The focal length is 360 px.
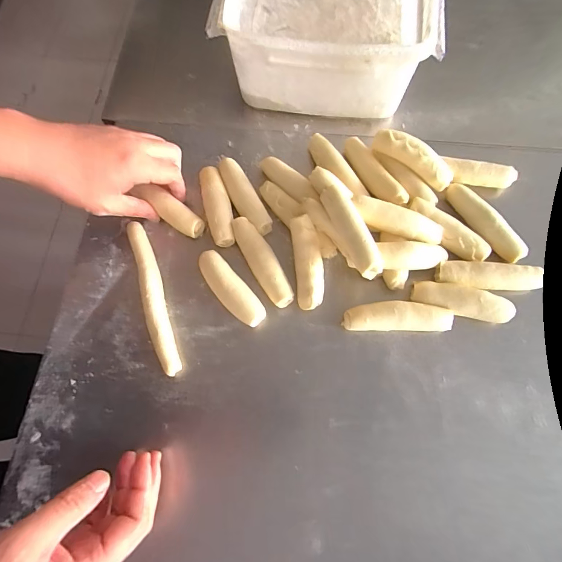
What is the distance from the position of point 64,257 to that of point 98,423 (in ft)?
4.166

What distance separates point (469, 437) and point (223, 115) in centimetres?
48.4

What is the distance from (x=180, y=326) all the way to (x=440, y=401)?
28.2cm

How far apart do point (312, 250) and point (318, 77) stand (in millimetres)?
198

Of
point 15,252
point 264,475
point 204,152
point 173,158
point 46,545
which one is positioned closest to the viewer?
point 46,545

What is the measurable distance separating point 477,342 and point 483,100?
333 mm

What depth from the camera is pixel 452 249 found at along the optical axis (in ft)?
1.293

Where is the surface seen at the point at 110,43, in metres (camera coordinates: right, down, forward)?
(-0.778, -1.085, 1.632)

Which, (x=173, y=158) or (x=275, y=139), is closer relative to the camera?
(x=173, y=158)

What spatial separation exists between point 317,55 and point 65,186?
0.288m

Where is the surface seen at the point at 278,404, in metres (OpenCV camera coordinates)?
(-0.002, 0.126, 0.365)

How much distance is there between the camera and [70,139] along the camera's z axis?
0.343 meters

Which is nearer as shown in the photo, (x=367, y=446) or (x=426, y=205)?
(x=367, y=446)

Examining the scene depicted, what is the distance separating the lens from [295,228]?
1.235ft

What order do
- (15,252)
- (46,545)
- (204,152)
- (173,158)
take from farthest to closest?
(15,252) > (204,152) > (173,158) > (46,545)

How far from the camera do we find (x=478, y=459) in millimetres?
346

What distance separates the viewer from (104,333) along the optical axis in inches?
15.42

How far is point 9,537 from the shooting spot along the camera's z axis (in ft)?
0.748

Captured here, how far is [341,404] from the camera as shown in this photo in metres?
0.361

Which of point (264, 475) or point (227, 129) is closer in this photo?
point (264, 475)

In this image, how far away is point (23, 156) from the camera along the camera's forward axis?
0.323 m

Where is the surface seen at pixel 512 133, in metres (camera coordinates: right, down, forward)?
(0.304, -0.193, 0.468)

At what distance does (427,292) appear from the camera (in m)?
0.378
